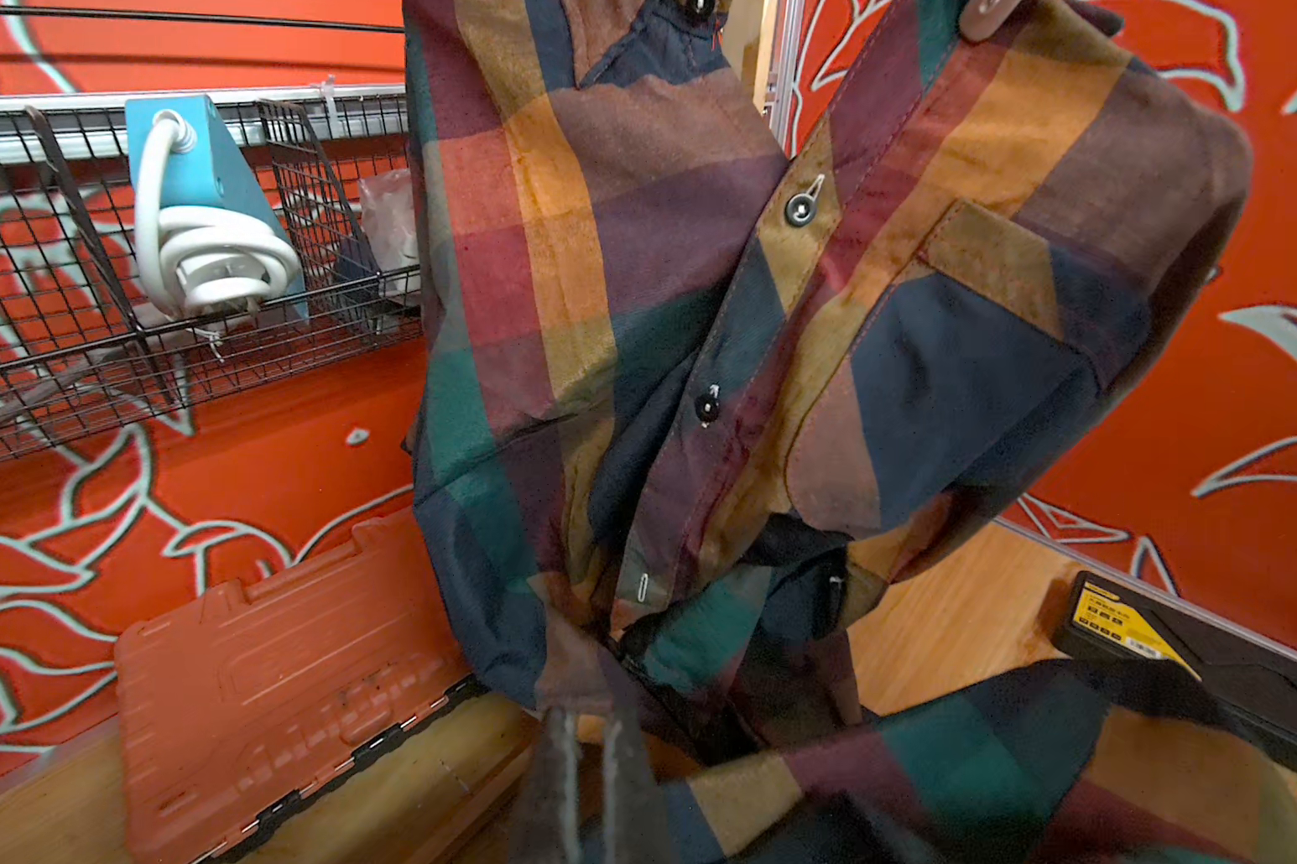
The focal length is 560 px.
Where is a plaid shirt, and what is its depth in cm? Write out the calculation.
Location: (763, 366)
Opposite edges: (428, 334), (1168, 334)
Size in the image = 1168 − 428 = 740 px
True size ≈ 29.5 cm
Depth = focal length × true size ÷ size in the image = 560 × 29.5 ÷ 740 = 22.3 cm
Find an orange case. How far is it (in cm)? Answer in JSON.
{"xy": [282, 677], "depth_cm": 40.3}
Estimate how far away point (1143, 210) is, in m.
0.180
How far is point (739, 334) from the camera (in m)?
0.249
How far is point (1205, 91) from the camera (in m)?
0.466
